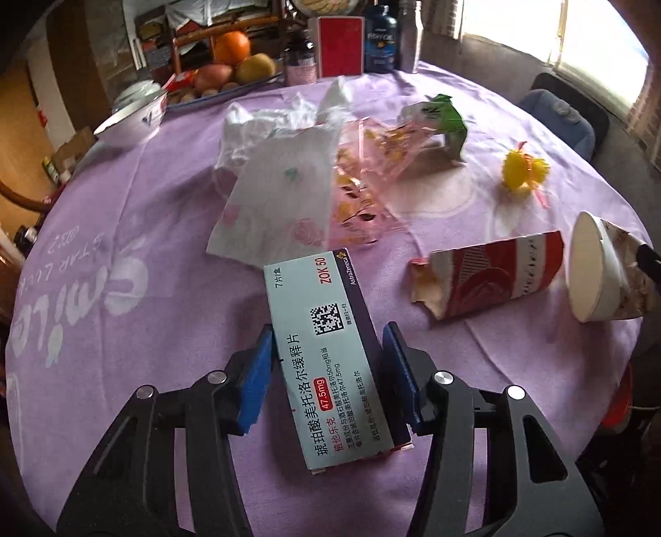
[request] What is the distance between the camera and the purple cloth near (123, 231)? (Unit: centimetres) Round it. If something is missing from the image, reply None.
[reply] 18cm.
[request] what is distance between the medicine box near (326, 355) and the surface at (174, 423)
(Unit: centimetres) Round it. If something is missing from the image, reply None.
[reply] 7cm.
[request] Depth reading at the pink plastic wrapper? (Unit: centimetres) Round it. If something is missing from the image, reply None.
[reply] 14cm.
